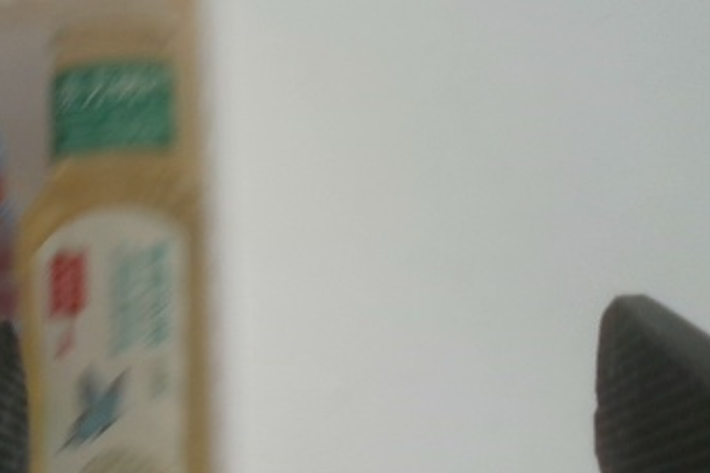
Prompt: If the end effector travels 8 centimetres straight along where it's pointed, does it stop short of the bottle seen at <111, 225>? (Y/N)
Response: Y

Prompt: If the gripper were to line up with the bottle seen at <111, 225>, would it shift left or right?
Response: left

